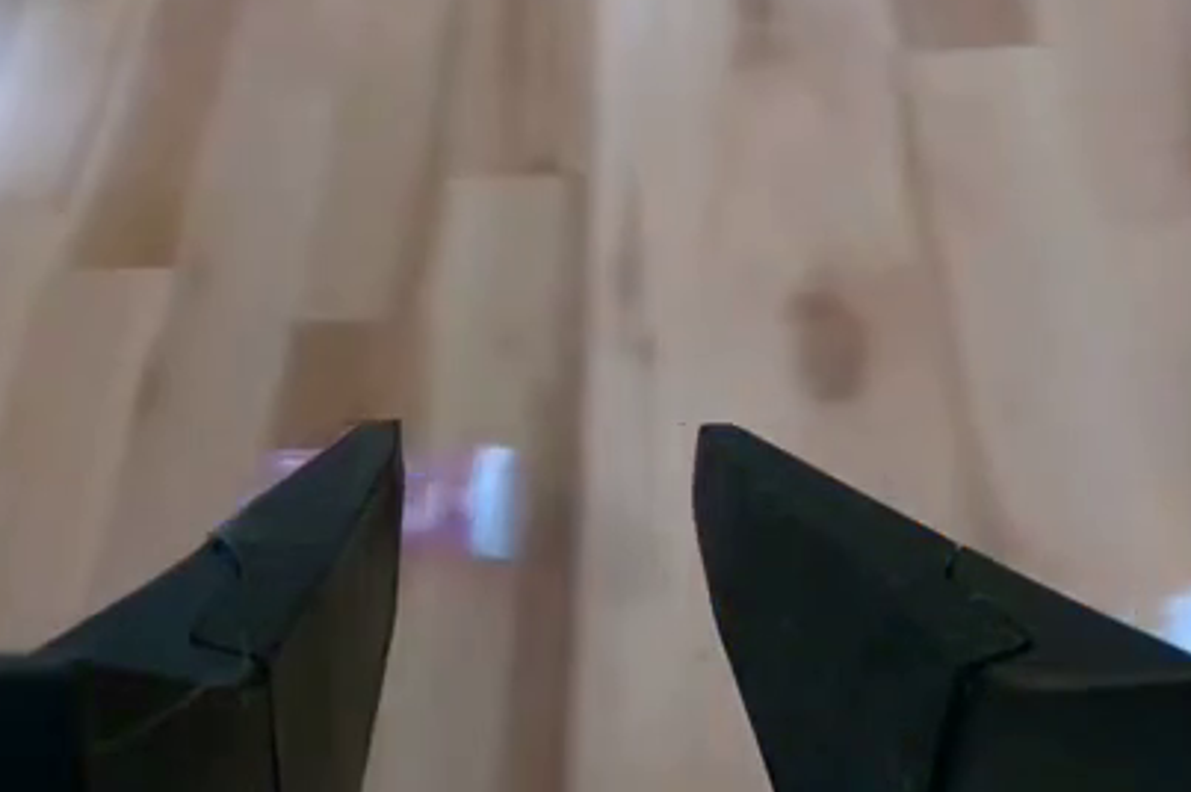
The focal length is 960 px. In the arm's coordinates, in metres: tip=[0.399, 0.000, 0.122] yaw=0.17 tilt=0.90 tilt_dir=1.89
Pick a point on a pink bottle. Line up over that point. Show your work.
Pink bottle: at (450, 497)
Spot straight below the gripper: (632, 678)
Gap right in the image ≈ -0.042 m
Gap up in the image ≈ 0.044 m
Image right, in the arm's axes = (cos(yaw), sin(yaw)) = (cos(0.17), sin(0.17)) = (0.986, 0.169)
Image up, in the arm's axes = (-sin(yaw), cos(yaw)) = (-0.169, 0.986)
Move = gap right × image right + gap up × image up = -0.042 × (0.986, 0.169) + 0.044 × (-0.169, 0.986) = (-0.049, 0.036) m
Goal = tip + move = (0.399, 0.000) + (-0.049, 0.036) = (0.350, 0.036) m
Length of the move = √((-0.049)² + 0.036²) = 0.061 m
Lined up before the move (within 0.02 m)? 0.061 ≥ 0.02, so no
